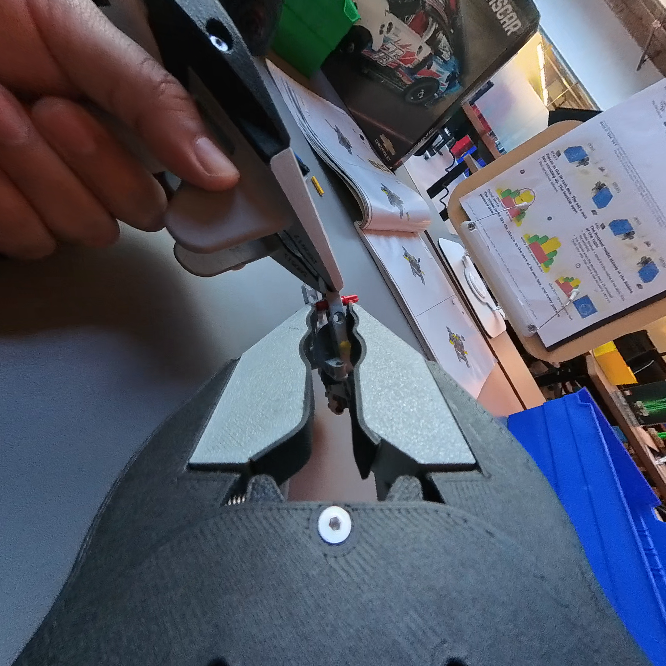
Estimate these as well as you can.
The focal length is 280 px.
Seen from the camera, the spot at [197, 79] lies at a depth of 10.1 cm.
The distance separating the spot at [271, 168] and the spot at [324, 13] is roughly 45.0 cm.
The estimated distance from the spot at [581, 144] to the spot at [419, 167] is 359.2 cm.
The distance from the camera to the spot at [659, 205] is 42.2 cm.
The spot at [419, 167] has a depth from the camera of 348.1 cm.
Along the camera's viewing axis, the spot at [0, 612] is 8.5 cm out.
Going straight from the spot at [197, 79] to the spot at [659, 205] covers 63.8 cm.
